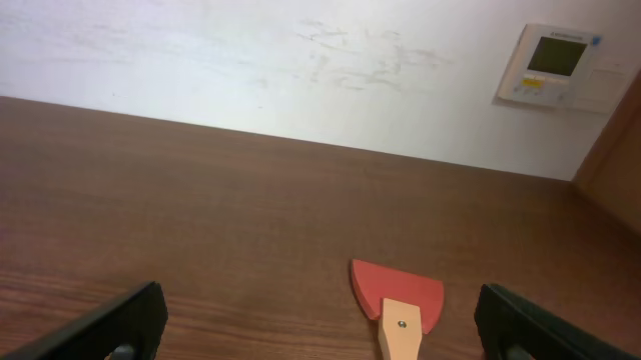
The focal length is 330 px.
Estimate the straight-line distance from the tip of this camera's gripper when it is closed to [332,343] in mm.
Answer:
203

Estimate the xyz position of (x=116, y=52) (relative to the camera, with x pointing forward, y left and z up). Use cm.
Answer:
(55.4, 34.5, 21.8)

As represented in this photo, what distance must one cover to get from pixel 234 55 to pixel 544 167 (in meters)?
0.645

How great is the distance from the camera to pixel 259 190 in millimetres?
455

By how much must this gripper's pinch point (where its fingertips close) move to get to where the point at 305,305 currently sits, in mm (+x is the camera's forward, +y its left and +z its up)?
(204, 10, -82)

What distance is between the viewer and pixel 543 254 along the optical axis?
429mm

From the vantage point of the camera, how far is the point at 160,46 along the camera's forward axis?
550 millimetres

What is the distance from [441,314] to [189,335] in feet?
0.751

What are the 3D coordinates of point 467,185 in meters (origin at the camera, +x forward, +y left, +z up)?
(0.576, -0.266, -0.012)

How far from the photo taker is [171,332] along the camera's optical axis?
25.5cm

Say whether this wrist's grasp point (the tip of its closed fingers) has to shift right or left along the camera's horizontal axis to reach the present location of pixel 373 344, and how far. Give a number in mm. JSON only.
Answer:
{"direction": "right", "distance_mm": 47}

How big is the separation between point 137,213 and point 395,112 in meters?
0.454

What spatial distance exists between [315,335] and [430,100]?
0.475 metres

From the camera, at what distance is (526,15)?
53.1cm

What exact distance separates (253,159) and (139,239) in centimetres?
23.0

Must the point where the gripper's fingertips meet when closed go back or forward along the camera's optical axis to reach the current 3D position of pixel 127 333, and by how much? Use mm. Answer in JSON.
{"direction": "back", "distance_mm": 18}

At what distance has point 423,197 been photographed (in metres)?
0.512

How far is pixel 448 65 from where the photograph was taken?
568mm

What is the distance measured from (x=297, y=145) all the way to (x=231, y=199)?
215mm

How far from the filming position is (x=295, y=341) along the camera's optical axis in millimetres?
266

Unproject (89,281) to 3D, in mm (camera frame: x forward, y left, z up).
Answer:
(283, 201, -90)

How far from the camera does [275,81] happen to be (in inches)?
22.86

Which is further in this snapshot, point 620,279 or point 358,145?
point 358,145

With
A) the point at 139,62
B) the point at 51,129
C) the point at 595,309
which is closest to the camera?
the point at 595,309

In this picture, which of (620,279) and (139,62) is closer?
(620,279)

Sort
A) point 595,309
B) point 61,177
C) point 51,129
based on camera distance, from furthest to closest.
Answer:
point 51,129, point 61,177, point 595,309
